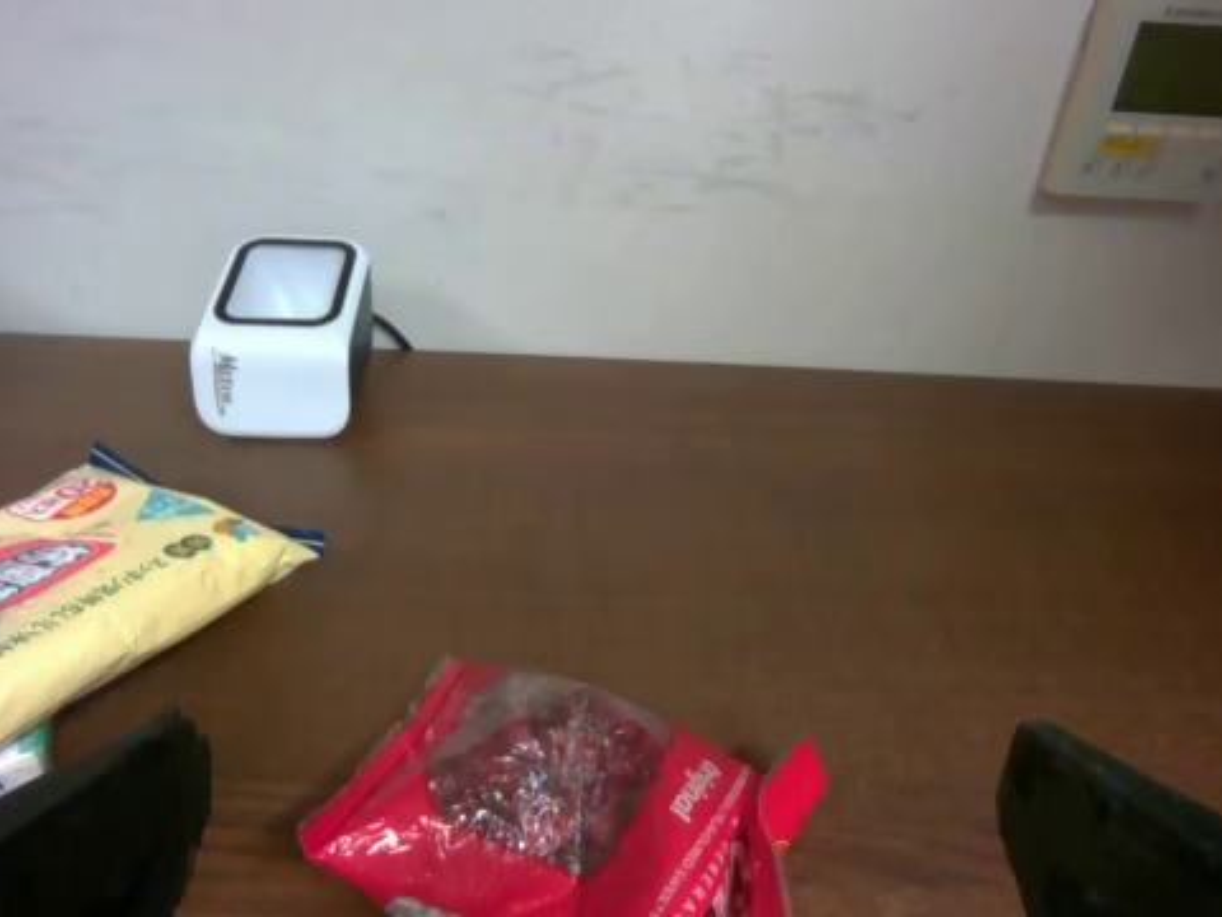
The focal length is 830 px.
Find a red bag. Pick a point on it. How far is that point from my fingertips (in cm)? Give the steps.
Where the fingertips would meet: pixel (599, 759), depth ≈ 9.5 cm
Red bag: pixel (538, 806), depth ≈ 24.7 cm
Ahead = object depth − fingertip depth = 24.7 − 9.5 = 15.2 cm
Right of the fingertips ≈ -1.9 cm
Down from the fingertips ≈ 7.0 cm
Total distance = √(ahead² + right² + down²) = √(15.2² + (-1.9)² + 7.0²) = 16.8 cm
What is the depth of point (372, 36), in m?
0.522
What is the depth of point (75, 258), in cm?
59.1
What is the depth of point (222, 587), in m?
0.329
